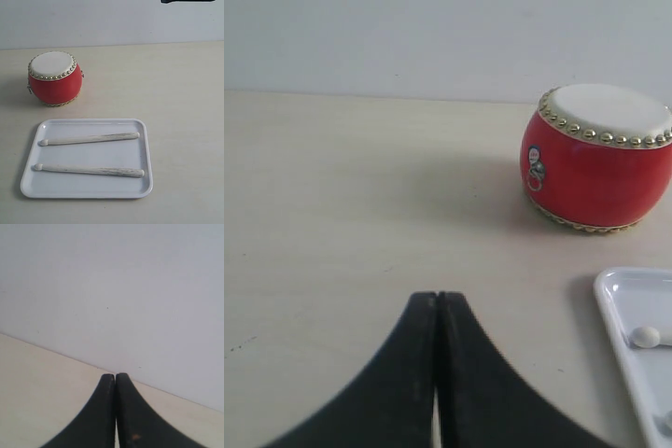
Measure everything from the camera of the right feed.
[INFO] the red drum at [600, 159] est. width (cm): 13.4
[INFO] depth of the red drum at [600, 159] (cm): 38.5
